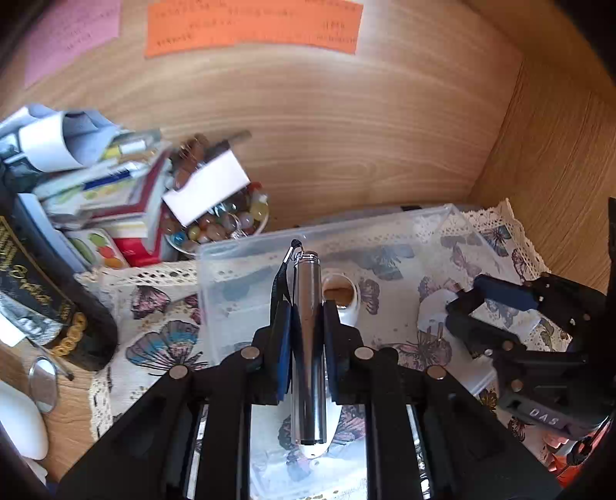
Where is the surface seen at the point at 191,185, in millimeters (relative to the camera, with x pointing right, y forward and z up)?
(-97, 173, 52)

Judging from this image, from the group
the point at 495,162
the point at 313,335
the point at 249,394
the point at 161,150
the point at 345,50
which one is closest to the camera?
the point at 249,394

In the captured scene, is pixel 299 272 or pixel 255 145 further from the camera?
pixel 255 145

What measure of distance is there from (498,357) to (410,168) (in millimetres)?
297

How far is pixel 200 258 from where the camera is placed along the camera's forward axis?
0.14 meters

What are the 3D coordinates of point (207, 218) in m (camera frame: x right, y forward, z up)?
(-0.092, 0.202, 0.028)

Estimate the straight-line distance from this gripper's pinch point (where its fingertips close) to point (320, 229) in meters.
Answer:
0.07

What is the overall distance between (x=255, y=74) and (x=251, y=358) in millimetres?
235

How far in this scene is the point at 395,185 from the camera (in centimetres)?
33.9

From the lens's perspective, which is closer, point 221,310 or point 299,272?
point 299,272

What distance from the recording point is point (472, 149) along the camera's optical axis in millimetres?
314

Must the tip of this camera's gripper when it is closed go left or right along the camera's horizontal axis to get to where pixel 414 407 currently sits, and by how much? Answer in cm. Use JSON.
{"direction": "right", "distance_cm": 3.6}

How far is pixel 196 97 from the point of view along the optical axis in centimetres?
17.8

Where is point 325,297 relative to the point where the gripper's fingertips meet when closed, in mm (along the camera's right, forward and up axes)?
(13, 47, -3)

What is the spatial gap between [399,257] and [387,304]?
7.0cm

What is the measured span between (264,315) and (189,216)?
11.0 centimetres

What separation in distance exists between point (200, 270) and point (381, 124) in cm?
26.1

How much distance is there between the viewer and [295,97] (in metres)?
0.21

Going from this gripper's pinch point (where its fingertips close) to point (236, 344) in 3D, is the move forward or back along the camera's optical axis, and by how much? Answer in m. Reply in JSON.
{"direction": "forward", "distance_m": 0.047}

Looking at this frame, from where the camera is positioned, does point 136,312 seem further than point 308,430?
Yes

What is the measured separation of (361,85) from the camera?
0.700 feet

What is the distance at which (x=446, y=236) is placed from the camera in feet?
0.99

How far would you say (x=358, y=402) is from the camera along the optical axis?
0.214 feet

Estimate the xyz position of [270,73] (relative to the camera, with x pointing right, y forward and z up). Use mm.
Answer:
(-37, 183, 172)

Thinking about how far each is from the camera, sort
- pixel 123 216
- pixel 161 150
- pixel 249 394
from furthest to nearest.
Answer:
1. pixel 161 150
2. pixel 123 216
3. pixel 249 394

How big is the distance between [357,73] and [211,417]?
11.50 inches

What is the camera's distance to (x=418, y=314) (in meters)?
0.22
